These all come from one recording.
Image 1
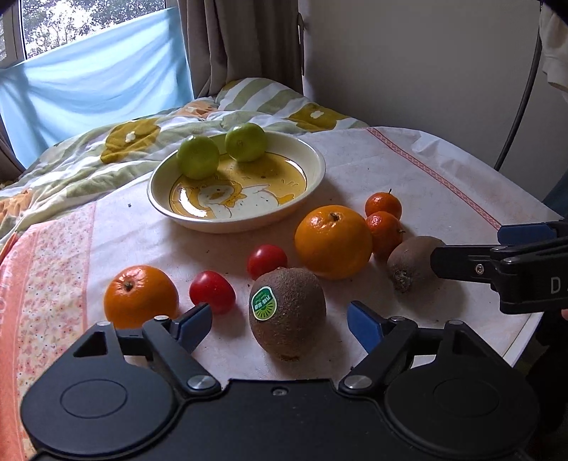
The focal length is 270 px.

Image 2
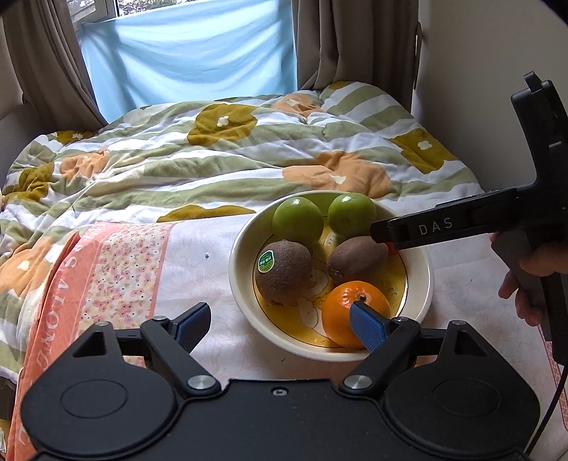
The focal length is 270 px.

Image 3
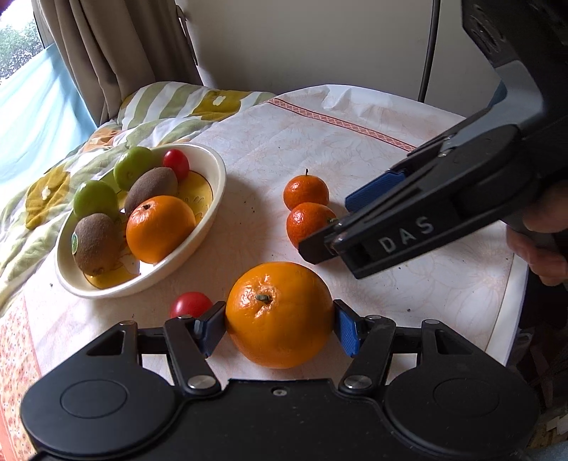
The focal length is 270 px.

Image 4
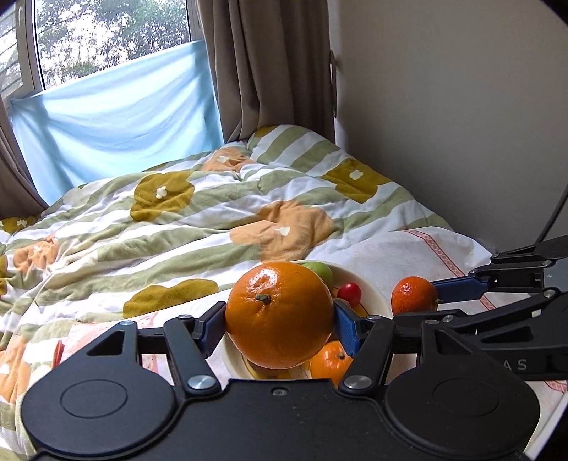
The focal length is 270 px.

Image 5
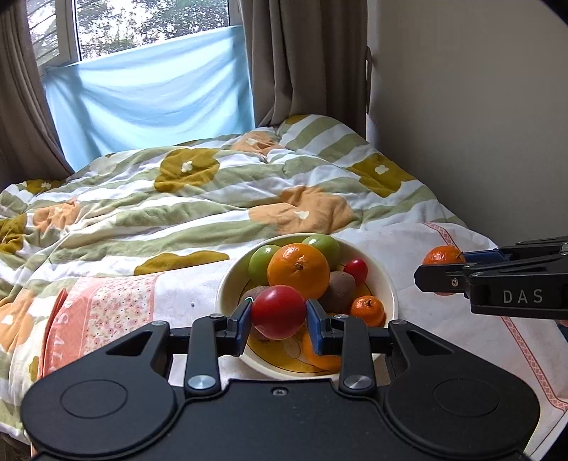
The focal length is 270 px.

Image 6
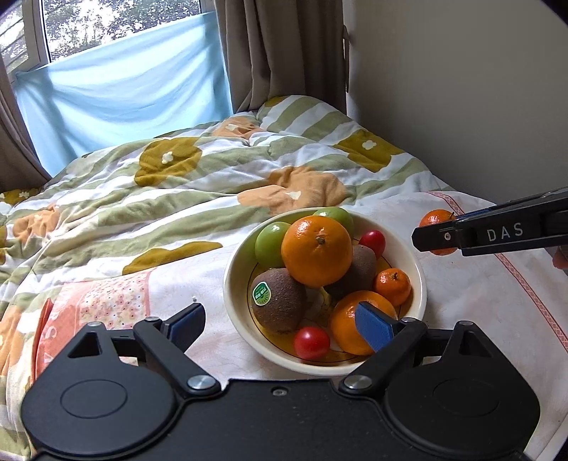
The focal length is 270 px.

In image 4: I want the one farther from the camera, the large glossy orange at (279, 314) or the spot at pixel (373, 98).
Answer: Looking at the large glossy orange at (279, 314) and the spot at pixel (373, 98), the one further back is the spot at pixel (373, 98).
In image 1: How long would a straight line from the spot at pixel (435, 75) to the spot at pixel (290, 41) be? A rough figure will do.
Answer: Taking depth into account, the spot at pixel (435, 75) and the spot at pixel (290, 41) are 85 cm apart.
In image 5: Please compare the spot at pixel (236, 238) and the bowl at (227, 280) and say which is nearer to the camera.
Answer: In the depth comparison of the spot at pixel (236, 238) and the bowl at (227, 280), the closer one is the bowl at (227, 280).
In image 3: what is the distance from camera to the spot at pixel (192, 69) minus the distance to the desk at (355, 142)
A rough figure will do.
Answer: How much farther the spot at pixel (192, 69) is than the desk at (355, 142) from the camera: 84 cm.
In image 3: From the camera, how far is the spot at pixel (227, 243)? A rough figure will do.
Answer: Along the camera's viewing axis, the spot at pixel (227, 243) is 22 cm out.
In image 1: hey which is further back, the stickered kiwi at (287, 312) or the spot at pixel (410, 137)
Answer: Of the pair the stickered kiwi at (287, 312) and the spot at pixel (410, 137), the one farther out is the spot at pixel (410, 137).
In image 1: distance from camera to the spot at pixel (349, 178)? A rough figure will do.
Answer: In camera coordinates, the spot at pixel (349, 178) has a depth of 32 cm.
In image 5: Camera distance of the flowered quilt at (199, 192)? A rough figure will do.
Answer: The camera sees the flowered quilt at (199, 192) at a depth of 81 cm.
